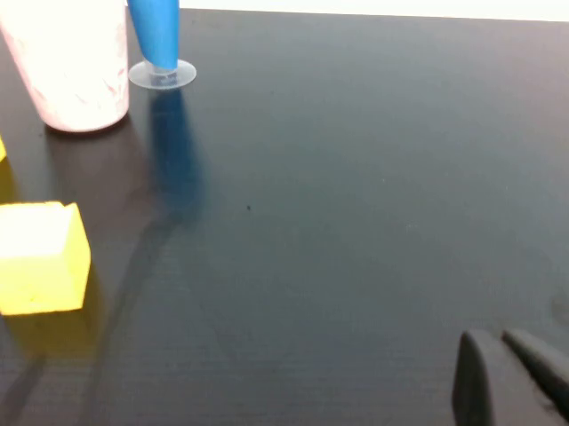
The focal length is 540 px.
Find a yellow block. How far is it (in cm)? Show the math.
Pixel: (44, 244)
Edges: (45, 203), (45, 311)
Size in pixels = 311 - 203 = 108 px
Physical size ≈ 5.0 cm
Depth = focal length * physical size / size in pixels = 540 * 5.0 / 108 = 25.0 cm
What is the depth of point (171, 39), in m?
0.417
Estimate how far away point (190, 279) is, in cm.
27.6
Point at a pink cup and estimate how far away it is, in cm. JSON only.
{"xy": [66, 43], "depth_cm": 32.3}
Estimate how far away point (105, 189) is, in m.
0.327
